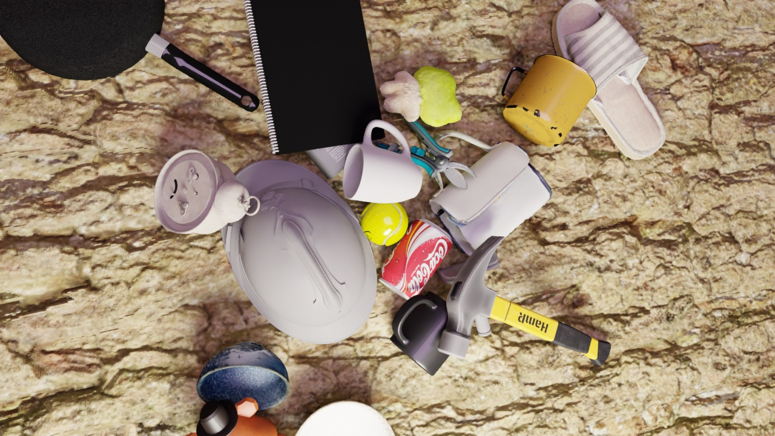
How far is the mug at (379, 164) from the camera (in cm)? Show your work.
Edge pixels: (383, 120), (384, 203)
Physical size across the line of sight ≈ 10.8 cm
Size in pixels = √((384 − 383)² + (203 − 120)²) = 83 px
Focal length ≈ 560 px
Depth = focal length × physical size / size in pixels = 560 × 10.8 / 83 = 72.9 cm
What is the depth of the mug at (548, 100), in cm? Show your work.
Edge pixels: (571, 60), (520, 133)
Physical size across the line of sight ≈ 12.9 cm
Size in pixels = √((571 − 520)² + (133 − 60)²) = 89 px
Depth = focal length × physical size / size in pixels = 560 × 12.9 / 89 = 81.2 cm
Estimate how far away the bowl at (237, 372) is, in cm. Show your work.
Edge pixels: (196, 384), (289, 383)
Physical size across the line of sight ≈ 12.0 cm
Size in pixels = √((289 − 196)² + (384 − 383)²) = 93 px
Depth = focal length × physical size / size in pixels = 560 × 12.0 / 93 = 72.3 cm
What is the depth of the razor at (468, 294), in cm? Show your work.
Edge pixels: (482, 242), (482, 336)
Physical size across the line of sight ≈ 13.7 cm
Size in pixels = 336 − 242 = 94 px
Depth = focal length × physical size / size in pixels = 560 × 13.7 / 94 = 81.6 cm
